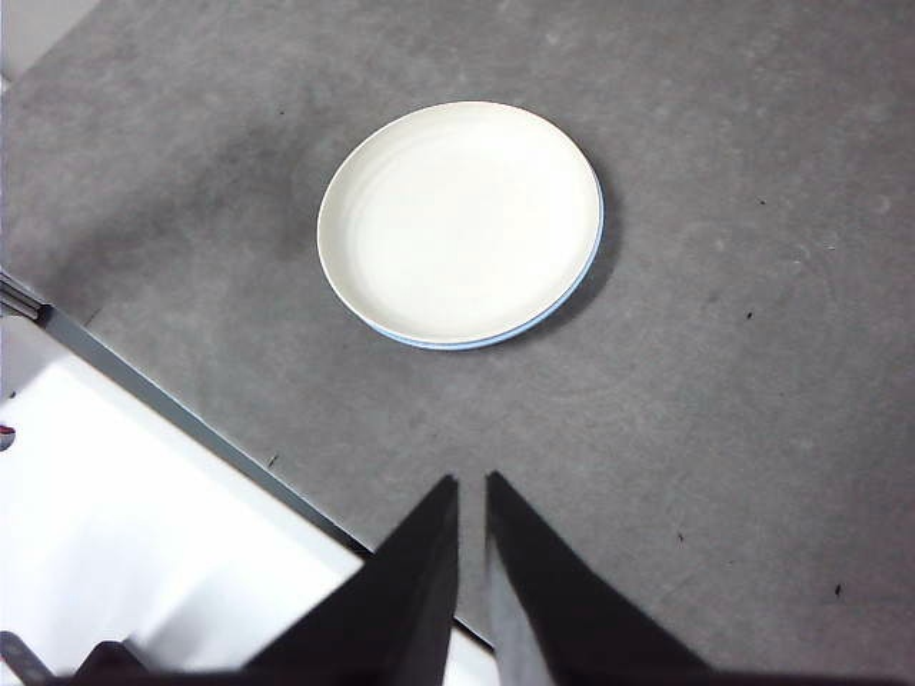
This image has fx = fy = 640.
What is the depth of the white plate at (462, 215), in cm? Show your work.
Physical size ≈ 19.9 cm
Edge pixels: (344, 302), (576, 147)
Apparent size = √((576 - 344)² + (302 - 147)²) = 279 px
Depth = focal length · physical size / apparent size = 640 · 19.9 / 279 = 45.6 cm
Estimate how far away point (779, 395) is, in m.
0.388
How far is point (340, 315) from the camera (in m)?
0.480
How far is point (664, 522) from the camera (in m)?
0.372
